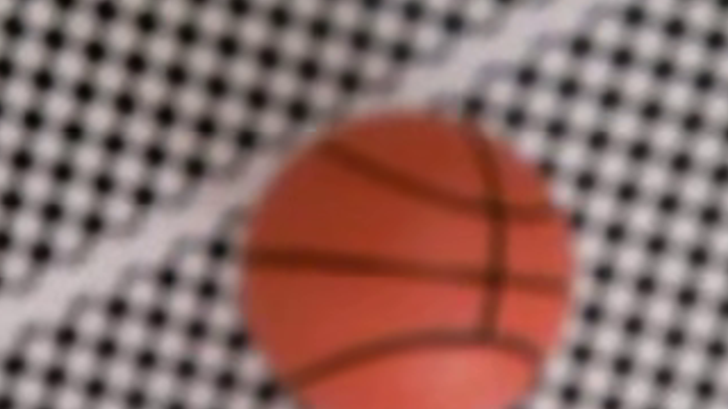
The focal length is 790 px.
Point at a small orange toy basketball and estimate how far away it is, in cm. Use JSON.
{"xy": [410, 253], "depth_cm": 11.2}
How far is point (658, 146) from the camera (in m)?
0.170
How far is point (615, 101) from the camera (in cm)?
17.9
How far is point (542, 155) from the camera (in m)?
0.172
